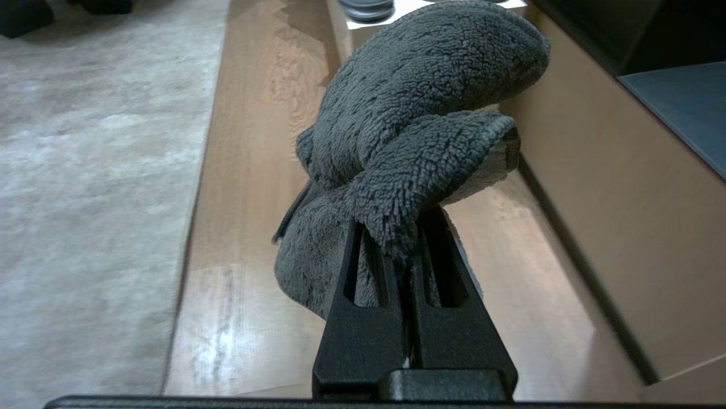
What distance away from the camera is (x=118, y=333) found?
766 millimetres

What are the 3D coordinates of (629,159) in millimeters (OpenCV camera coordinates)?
(467, -69, 620)

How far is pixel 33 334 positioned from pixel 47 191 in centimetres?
45.8

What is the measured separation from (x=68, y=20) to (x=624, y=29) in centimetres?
223.5

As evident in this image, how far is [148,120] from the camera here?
123.2 centimetres

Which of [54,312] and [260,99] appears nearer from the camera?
[54,312]

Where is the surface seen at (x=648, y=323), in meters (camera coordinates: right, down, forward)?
(0.511, 0.220, 0.630)

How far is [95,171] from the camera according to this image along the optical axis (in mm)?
1082

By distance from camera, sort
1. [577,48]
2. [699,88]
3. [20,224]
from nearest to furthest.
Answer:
[699,88] → [577,48] → [20,224]

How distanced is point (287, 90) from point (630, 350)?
1.217 meters

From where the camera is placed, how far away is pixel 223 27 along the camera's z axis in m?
1.631

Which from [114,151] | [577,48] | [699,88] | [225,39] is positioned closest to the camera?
[699,88]

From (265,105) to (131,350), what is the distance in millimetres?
835

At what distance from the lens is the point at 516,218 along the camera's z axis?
920mm

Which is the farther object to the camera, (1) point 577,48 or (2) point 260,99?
(2) point 260,99

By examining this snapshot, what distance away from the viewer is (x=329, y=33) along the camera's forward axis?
1.563 meters

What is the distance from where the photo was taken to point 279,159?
108.9 cm

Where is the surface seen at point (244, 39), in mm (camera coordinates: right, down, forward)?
(-499, -690, 1564)

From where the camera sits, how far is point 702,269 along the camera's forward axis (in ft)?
1.695

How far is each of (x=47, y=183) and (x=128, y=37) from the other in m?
0.867

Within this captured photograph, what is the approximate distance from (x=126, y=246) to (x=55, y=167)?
1.459ft

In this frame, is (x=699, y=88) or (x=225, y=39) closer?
(x=699, y=88)

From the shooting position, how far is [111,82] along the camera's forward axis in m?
1.388
